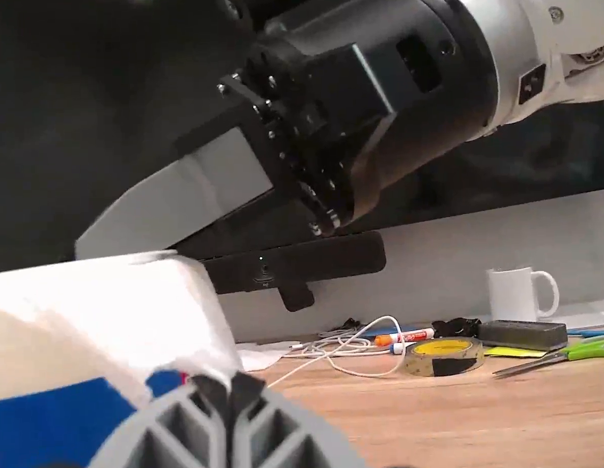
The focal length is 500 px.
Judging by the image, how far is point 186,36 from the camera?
98.7 cm

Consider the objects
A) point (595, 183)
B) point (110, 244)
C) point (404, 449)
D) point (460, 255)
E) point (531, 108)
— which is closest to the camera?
point (110, 244)

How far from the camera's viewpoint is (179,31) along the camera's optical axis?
3.248 feet

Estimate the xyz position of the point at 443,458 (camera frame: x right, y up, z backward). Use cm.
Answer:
(12.9, -19.8, -43.6)

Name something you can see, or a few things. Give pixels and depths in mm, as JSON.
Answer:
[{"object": "wipe", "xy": [146, 306], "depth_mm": 138}, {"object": "mug", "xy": [522, 293], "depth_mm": 856}]

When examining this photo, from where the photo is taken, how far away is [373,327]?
104.0 centimetres

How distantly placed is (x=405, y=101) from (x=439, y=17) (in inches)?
1.40

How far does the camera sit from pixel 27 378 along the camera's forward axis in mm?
113

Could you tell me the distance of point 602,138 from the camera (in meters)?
0.811

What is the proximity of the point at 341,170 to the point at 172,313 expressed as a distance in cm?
7.3

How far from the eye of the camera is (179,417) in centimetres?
10.1

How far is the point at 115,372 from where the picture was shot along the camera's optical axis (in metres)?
0.124

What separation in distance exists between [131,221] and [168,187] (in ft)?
0.059

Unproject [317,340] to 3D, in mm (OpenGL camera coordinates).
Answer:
(38, -215, -1008)

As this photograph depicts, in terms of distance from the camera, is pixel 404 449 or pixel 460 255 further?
pixel 460 255

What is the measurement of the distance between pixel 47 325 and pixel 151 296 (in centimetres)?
3.2

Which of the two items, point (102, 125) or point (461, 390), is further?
point (102, 125)

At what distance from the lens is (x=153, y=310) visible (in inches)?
5.51
